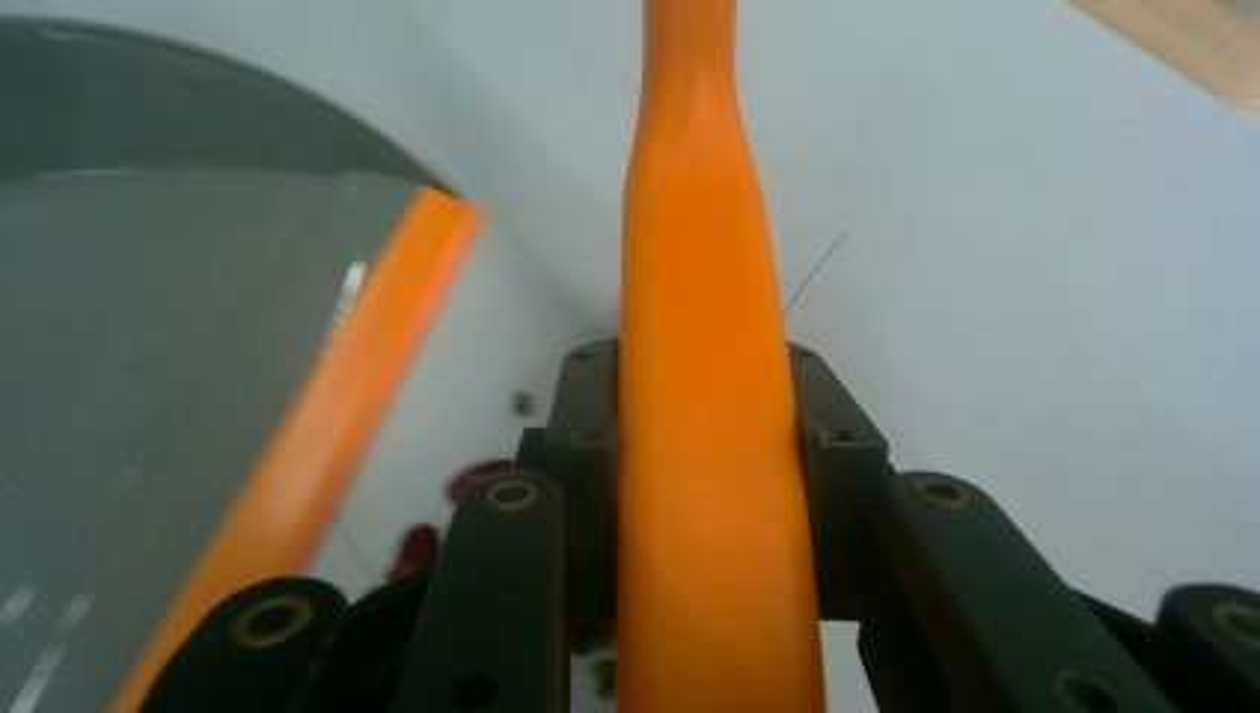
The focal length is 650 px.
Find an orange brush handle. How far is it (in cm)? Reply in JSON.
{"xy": [714, 595], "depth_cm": 7.2}
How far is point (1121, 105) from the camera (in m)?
0.214
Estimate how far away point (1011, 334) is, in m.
0.170
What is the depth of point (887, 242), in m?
0.181
